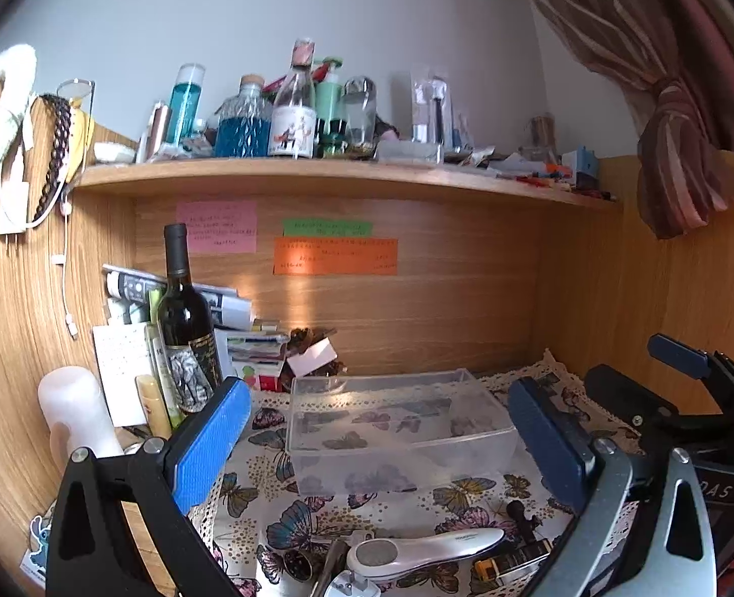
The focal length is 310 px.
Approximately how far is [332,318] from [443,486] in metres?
0.33

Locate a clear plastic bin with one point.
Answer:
[400,430]

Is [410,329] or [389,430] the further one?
[410,329]

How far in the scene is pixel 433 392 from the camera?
1.662 ft

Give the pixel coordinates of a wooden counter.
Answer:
(147, 547)

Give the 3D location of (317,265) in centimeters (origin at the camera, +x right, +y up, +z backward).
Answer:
(-8.1, 5.4, -50.2)

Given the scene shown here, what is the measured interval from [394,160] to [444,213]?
0.910 feet

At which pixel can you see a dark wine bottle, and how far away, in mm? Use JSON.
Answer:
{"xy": [186, 329], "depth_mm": 298}

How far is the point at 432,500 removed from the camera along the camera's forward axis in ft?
0.91

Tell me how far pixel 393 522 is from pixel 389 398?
0.24m

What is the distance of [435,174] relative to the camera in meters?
0.29

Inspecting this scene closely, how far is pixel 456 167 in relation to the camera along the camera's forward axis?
0.30m

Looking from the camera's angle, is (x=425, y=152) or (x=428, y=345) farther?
(x=428, y=345)

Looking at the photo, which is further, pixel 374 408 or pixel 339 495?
pixel 374 408

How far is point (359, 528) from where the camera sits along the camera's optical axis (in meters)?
0.24

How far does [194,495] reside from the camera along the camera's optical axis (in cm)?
6.2

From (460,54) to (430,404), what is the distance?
67.9 centimetres

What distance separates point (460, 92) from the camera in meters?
0.49

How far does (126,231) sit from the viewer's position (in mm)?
387

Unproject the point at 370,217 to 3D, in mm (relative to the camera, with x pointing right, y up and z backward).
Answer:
(6, 134, -499)
